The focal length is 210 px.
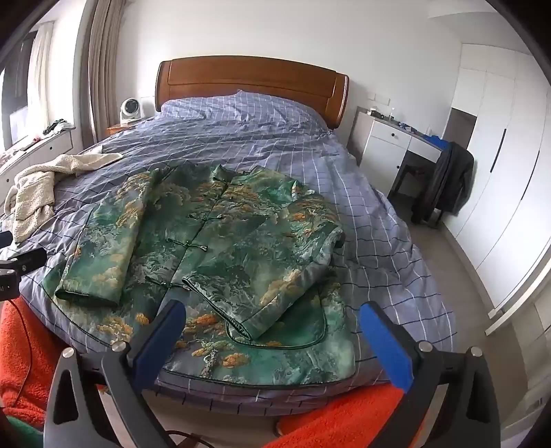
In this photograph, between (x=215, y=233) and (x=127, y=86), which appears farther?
(x=127, y=86)

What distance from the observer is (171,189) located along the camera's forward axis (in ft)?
1.700

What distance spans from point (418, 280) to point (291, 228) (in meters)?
0.311

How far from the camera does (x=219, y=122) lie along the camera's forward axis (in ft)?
4.249

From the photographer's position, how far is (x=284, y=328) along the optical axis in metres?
0.273

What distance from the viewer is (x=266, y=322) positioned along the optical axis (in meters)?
0.256

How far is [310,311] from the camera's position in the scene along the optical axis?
297 millimetres

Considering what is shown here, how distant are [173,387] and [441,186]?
208.5cm

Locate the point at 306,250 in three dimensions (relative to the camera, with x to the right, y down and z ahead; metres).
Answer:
(0.060, 0.020, 0.360)

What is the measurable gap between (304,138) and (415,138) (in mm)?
1119

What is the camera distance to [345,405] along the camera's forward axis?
9.68 inches

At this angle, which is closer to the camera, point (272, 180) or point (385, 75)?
point (272, 180)

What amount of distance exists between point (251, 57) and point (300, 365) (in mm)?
2092

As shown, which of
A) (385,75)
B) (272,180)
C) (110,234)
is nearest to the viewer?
(110,234)

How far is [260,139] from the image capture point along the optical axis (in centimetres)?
106.2

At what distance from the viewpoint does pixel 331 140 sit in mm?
1317

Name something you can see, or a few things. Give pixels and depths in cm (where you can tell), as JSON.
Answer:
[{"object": "dark coat", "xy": [444, 182], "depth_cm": 133.9}, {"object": "bed", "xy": [378, 220], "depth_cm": 56.0}, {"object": "orange fleece sleeve", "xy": [20, 344]}, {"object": "white desk", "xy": [389, 144], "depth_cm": 148.6}]

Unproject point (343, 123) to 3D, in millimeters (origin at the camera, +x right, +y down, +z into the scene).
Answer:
(716, -1158, 1814)
